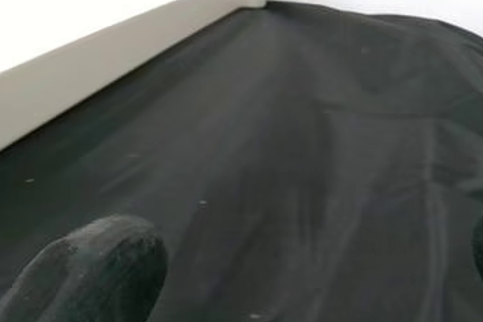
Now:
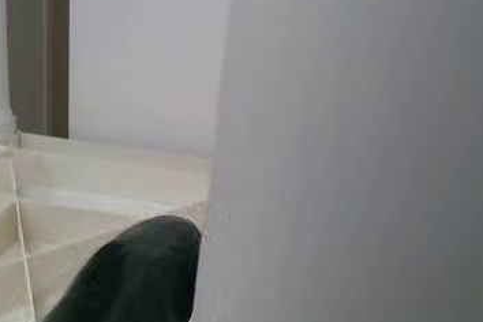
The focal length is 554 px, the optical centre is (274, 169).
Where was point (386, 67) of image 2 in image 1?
out of view
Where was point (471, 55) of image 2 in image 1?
out of view
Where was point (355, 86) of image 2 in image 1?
out of view
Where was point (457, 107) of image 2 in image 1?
out of view
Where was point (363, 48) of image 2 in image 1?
out of view
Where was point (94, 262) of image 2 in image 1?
on the gripper
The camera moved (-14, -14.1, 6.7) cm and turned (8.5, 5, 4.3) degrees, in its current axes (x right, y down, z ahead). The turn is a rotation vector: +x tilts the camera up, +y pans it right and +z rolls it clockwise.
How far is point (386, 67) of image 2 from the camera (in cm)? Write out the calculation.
Same point in image 1: out of view, so can't triangulate
Depth ≈ 5.5 cm
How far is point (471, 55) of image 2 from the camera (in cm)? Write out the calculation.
Same point in image 1: out of view, so can't triangulate
Depth ≈ 5.4 cm
